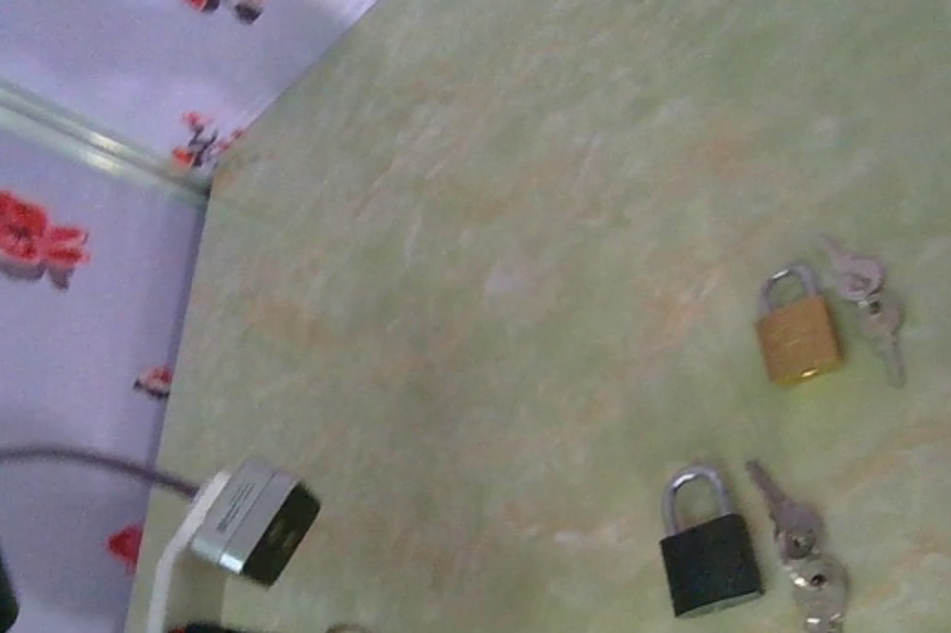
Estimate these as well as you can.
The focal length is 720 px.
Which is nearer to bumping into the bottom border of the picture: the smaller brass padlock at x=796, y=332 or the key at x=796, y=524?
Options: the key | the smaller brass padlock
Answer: the key
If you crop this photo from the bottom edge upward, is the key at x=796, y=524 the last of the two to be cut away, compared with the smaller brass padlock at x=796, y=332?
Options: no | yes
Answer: no
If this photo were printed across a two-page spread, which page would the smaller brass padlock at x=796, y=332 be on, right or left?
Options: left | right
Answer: right
